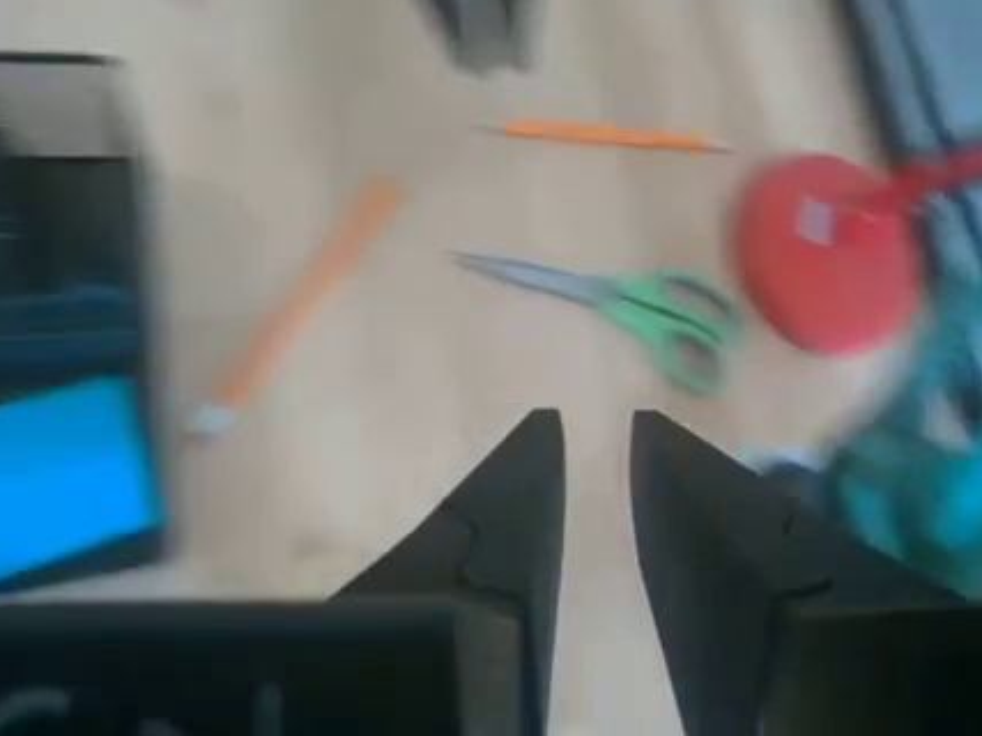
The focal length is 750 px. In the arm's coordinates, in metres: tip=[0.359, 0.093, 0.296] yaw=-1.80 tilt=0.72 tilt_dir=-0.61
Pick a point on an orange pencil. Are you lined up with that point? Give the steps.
Orange pencil: at (371, 210)
Spot straight below the gripper: (378, 522)
Gap right in the image ≈ -0.016 m
Gap up in the image ≈ 0.175 m
Image right, in the arm's axes = (cos(yaw), sin(yaw)) = (cos(-1.80), sin(-1.80)) = (-0.227, -0.974)
Image up, in the arm's axes = (-sin(yaw), cos(yaw)) = (0.974, -0.227)
Move = gap right · image right + gap up · image up = -0.016 · (-0.227, -0.974) + 0.175 · (0.974, -0.227) = (0.174, -0.024) m
Goal = tip + move = (0.359, 0.093) + (0.174, -0.024) = (0.533, 0.069) m
Distance to move = √(0.174² + (-0.024)²) = 0.176 m
Lined up (within 0.02 m)? 0.176 ≥ 0.02, so no
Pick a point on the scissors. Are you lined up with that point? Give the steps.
Scissors: at (677, 313)
Spot straight below the gripper: (378, 522)
Gap right in the image ≈ 0.180 m
Gap up in the image ≈ 0.133 m
Image right, in the arm's axes = (cos(yaw), sin(yaw)) = (cos(-1.80), sin(-1.80)) = (-0.227, -0.974)
Image up, in the arm's axes = (-sin(yaw), cos(yaw)) = (0.974, -0.227)
Move = gap right · image right + gap up · image up = 0.180 · (-0.227, -0.974) + 0.133 · (0.974, -0.227) = (0.089, -0.206) m
Goal = tip + move = (0.359, 0.093) + (0.089, -0.206) = (0.448, -0.113) m
Distance to move = √(0.089² + (-0.206)²) = 0.224 m
Lined up (within 0.02 m)? 0.224 ≥ 0.02, so no
